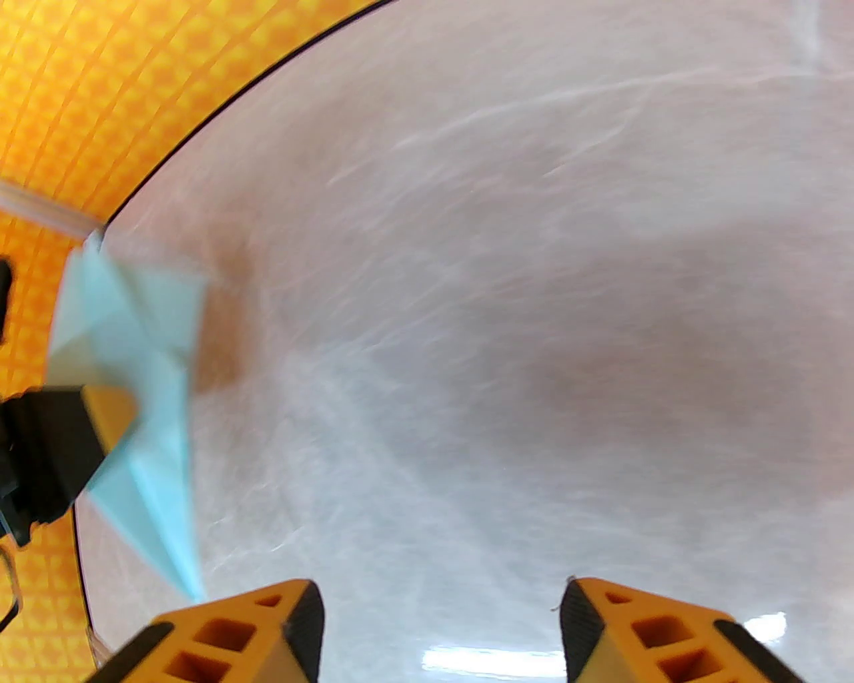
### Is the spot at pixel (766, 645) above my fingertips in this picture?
No.

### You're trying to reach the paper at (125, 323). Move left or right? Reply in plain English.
For the paper at (125, 323), it's left.

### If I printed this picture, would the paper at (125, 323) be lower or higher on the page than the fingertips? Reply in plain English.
In the picture, the paper at (125, 323) appears higher than the fingertips.

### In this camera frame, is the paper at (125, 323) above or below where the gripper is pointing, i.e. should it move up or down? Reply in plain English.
The gripper should go up.

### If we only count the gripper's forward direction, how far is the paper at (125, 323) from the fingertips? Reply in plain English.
It's 12.9cm.

